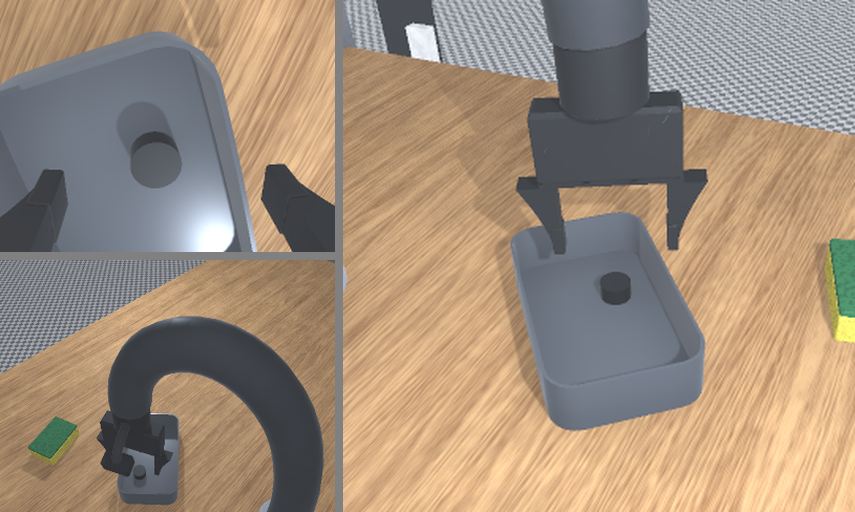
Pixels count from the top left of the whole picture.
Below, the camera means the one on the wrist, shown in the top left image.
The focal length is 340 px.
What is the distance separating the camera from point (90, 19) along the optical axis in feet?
0.51

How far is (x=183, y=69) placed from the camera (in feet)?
0.55

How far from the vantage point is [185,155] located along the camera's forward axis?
0.600 feet

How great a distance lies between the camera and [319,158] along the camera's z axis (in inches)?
7.80

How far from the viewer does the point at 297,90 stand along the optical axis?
0.18m

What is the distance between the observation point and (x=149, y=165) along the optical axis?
0.545ft

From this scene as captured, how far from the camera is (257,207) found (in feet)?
0.67
